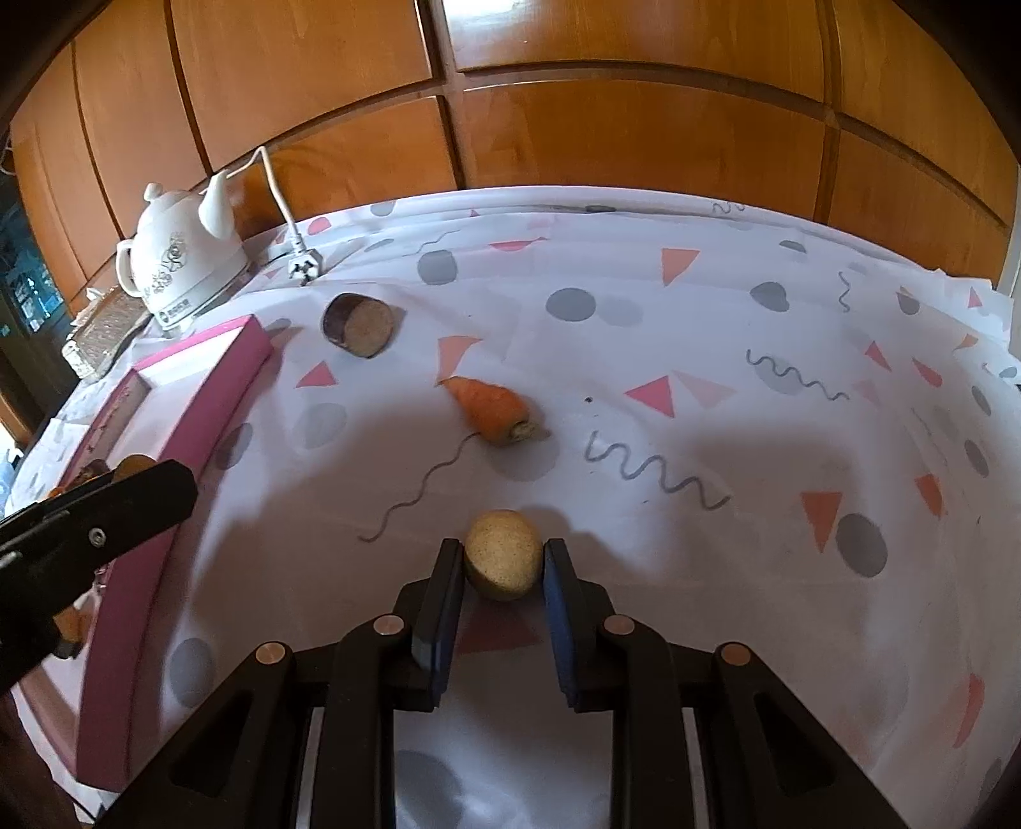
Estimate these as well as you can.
in this photo, which way does the patterned cloth at (778, 456) have to slide to end up at the carrot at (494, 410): right or left?
=> left
Keeping the round potato-like fruit at (501, 545) where it is, which way must the patterned cloth at (778, 456) be moved to reach it, right or left?
=> left
In the image, is the carrot down or up with respect to the round potato-like fruit at (501, 545)?
=> up
Would the round potato-like fruit at (501, 545) be narrow enough for fingers opened to 4 cm?
=> Yes
